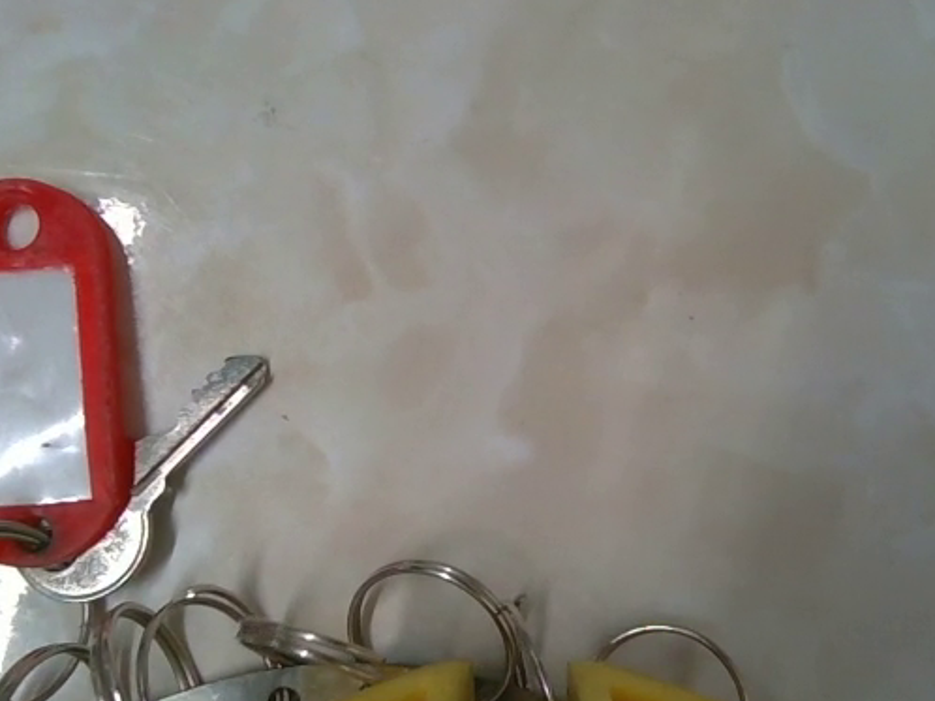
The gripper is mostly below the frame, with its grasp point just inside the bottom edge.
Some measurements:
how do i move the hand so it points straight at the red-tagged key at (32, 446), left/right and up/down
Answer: Move the gripper 6.2 centimeters left and 2.9 centimeters up.
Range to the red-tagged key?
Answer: It's roughly 9.3 centimeters from the lens.
